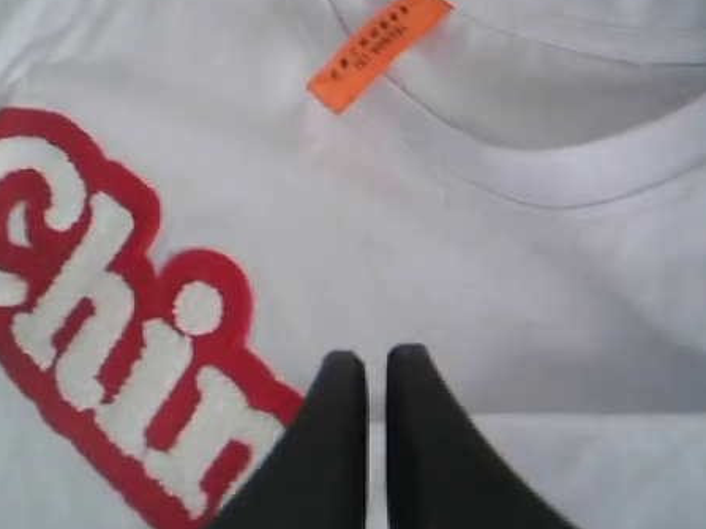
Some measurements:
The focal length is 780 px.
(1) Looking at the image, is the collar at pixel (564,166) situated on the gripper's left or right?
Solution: right
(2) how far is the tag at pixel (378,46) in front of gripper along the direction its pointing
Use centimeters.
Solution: 13.9 cm
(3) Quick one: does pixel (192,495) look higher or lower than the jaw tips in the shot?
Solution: lower
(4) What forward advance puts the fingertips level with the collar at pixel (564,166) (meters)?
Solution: 0.101 m
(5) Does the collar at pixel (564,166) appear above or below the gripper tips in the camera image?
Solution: above
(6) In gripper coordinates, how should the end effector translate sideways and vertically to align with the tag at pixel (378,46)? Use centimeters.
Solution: right 0.2 cm and up 3.3 cm
